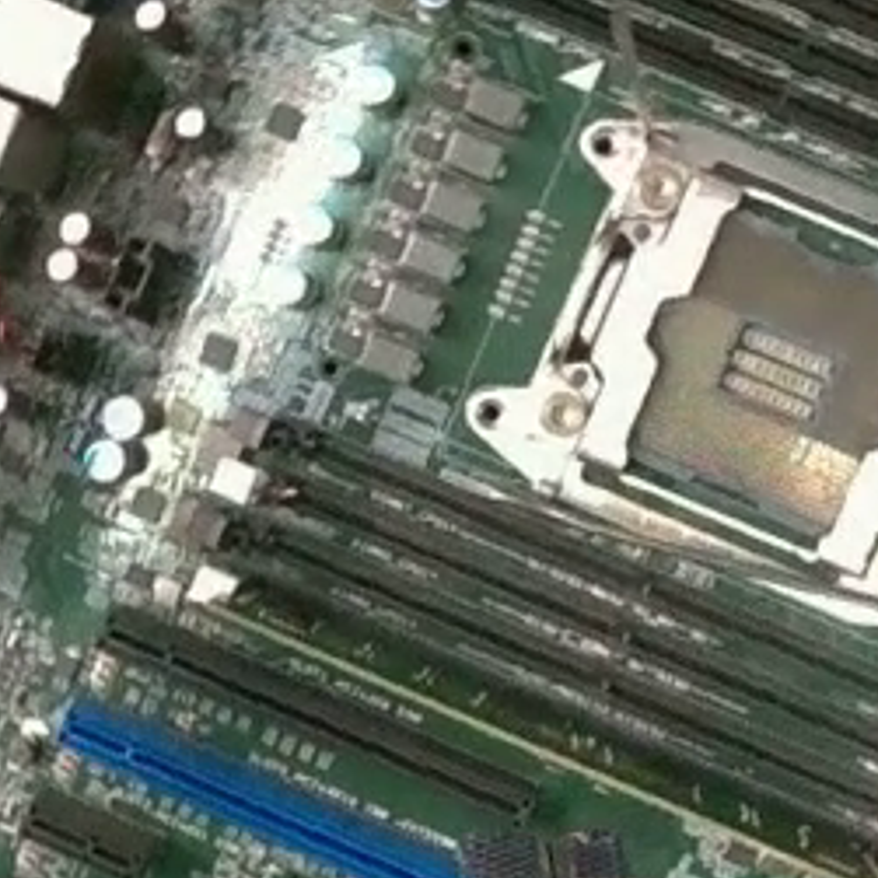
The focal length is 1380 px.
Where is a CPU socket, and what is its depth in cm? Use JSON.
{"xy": [781, 365], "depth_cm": 26.6}
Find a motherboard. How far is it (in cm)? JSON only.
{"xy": [648, 344], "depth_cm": 26.5}
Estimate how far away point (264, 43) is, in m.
0.271
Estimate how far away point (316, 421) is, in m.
0.273
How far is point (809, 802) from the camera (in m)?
0.267
